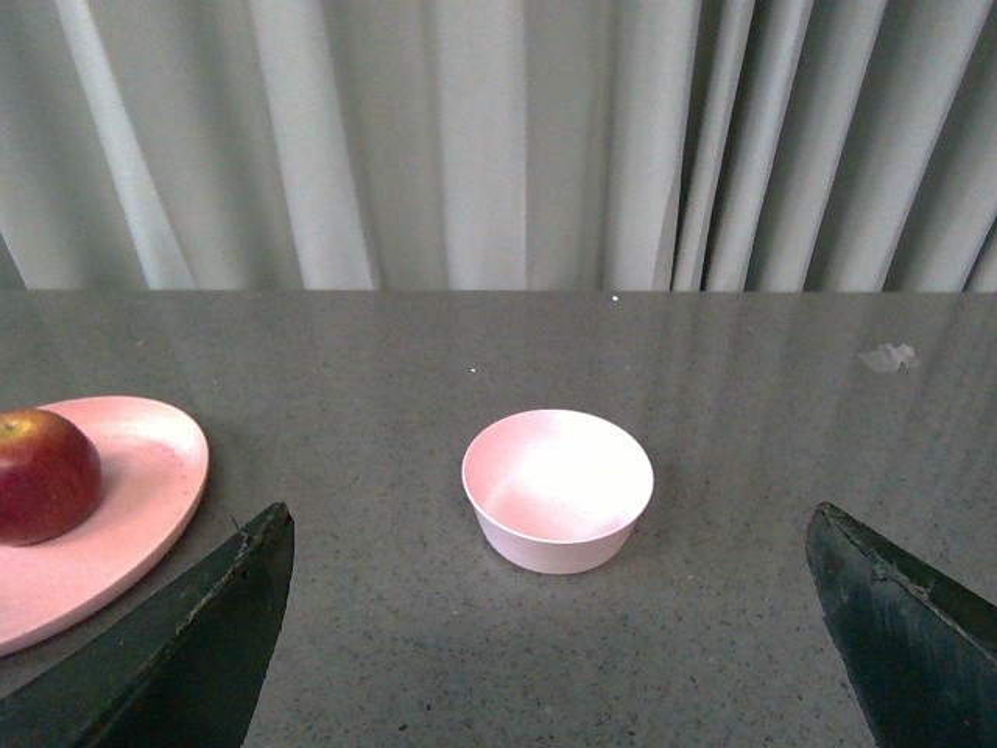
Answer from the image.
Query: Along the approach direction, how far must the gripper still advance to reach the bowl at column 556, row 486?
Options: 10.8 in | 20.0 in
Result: 10.8 in
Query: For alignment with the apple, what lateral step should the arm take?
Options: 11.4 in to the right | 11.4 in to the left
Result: 11.4 in to the left
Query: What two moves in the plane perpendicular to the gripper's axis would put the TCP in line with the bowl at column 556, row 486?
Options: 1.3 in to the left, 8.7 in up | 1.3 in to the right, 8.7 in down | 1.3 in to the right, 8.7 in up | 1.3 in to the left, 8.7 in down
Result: 1.3 in to the right, 8.7 in down
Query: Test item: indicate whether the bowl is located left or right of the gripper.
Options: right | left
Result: right
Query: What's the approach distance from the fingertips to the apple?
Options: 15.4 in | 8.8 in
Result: 8.8 in
